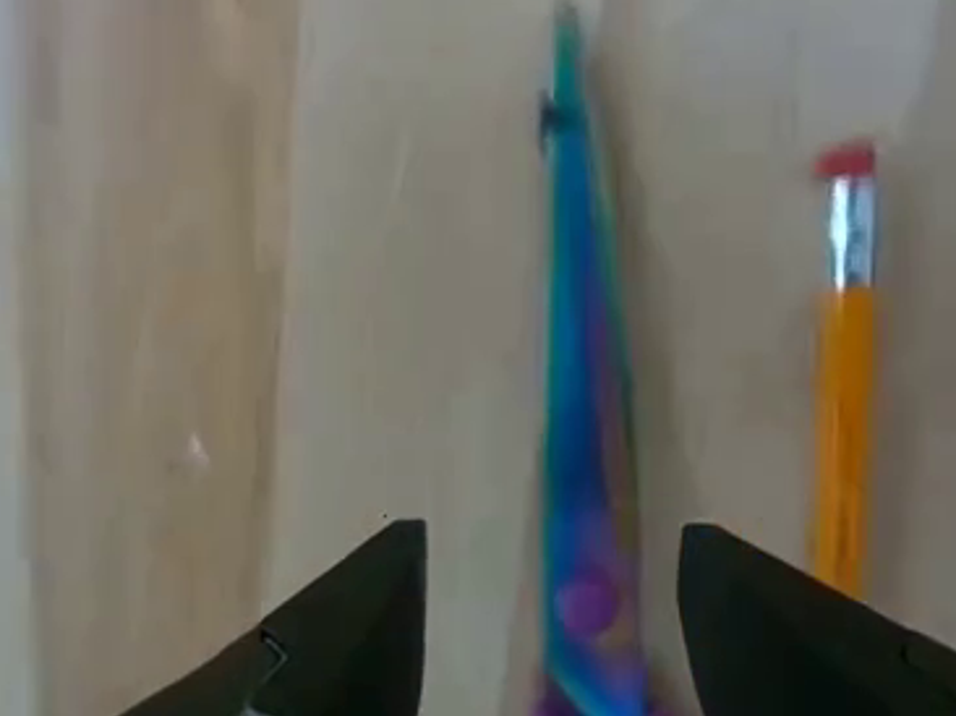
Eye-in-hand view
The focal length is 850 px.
> Would the yellow pencil seen at (850, 158) get closer to the centre if the camera's view shifted left?
no
> With sorted(objs, key=lambda o: -o.x), would the yellow pencil seen at (850, 158) appear after or before a detection at the image's centre column?
before
